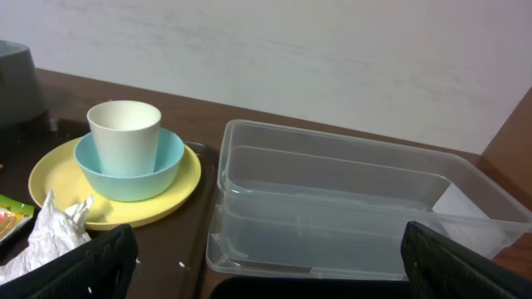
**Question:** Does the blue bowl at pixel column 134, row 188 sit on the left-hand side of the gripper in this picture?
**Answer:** Yes

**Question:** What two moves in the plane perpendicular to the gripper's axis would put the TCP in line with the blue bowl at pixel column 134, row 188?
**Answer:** Left 0.143m, then down 0.091m

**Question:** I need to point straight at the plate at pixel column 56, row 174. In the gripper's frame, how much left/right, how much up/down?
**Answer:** Left 0.247m, then down 0.089m

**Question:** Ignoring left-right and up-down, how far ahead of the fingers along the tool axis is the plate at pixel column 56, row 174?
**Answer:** 0.201m

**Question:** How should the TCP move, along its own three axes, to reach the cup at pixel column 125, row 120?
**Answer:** Left 0.168m, then down 0.033m, then forward 0.234m

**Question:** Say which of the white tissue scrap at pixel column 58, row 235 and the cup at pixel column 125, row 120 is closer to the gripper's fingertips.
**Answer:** The white tissue scrap

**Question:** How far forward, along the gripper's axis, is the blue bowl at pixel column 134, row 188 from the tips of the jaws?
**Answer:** 0.178m

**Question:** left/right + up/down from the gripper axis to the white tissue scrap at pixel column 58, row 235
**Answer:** Left 0.170m, then down 0.086m

